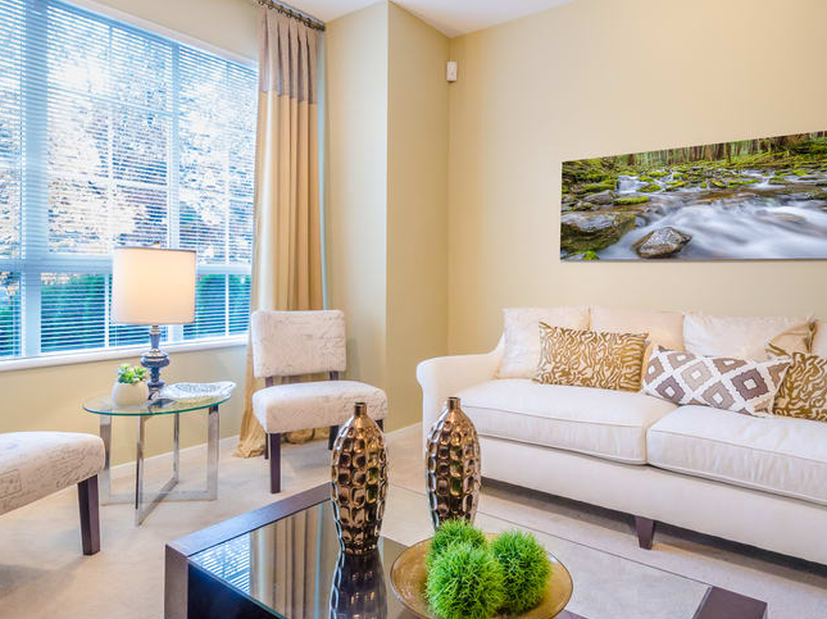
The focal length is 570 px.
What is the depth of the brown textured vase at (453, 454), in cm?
142.9
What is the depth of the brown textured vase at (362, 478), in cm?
140.8
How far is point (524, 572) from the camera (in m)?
1.155
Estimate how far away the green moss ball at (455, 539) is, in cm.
127.4
